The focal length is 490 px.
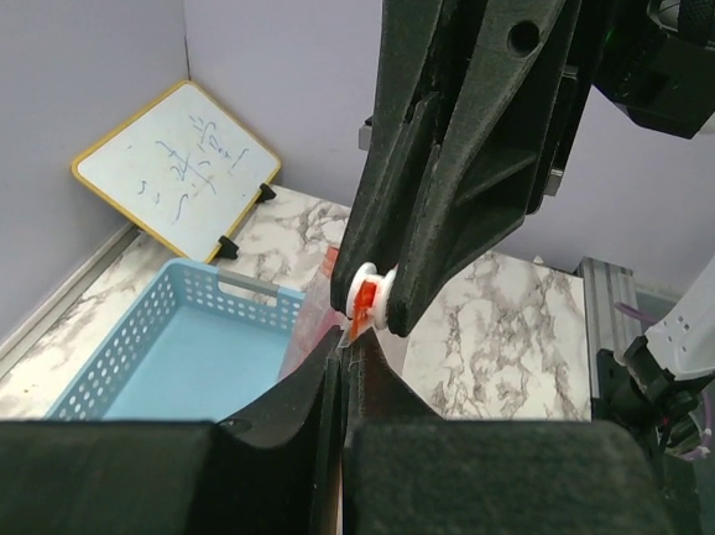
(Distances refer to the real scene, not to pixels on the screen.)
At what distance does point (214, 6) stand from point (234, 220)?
32.6 centimetres

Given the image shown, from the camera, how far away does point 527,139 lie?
0.506 ft

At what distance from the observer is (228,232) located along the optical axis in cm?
74.1

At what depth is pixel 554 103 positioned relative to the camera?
0.152 metres

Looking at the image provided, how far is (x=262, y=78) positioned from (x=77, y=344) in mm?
491

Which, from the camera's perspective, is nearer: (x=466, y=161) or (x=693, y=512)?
(x=466, y=161)

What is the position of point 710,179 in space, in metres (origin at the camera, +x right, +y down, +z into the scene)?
(0.531, -0.132, 0.707)

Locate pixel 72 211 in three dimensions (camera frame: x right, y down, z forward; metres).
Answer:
(-0.380, -0.074, 0.655)

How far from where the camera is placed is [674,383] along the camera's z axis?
523 millimetres

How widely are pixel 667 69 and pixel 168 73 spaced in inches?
29.30

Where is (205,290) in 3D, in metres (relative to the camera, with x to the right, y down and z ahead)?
(-0.196, 0.031, 0.633)

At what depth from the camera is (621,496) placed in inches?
1.16

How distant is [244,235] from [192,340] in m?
0.214

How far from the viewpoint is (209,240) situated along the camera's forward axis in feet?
2.340

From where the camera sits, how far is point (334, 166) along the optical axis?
87.7cm

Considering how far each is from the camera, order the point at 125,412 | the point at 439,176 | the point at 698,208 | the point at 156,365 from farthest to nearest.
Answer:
the point at 698,208
the point at 156,365
the point at 125,412
the point at 439,176

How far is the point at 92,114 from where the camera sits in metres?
0.641

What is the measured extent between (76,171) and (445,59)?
2.056ft

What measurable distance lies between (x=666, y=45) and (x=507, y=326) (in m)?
0.563

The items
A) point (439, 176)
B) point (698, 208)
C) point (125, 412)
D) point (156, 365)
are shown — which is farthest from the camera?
point (698, 208)

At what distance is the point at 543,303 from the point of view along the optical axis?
77.2 cm

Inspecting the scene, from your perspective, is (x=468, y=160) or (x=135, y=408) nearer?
(x=468, y=160)
